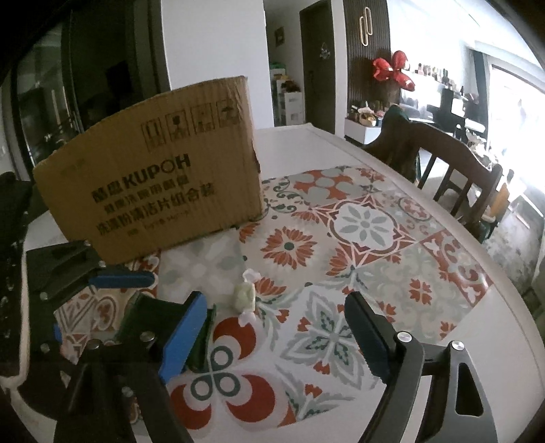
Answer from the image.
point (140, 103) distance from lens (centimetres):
11.4
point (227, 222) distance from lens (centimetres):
22.0
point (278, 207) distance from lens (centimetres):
25.6
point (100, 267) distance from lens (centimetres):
12.3
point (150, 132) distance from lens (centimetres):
13.3
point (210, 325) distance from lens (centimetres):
14.5
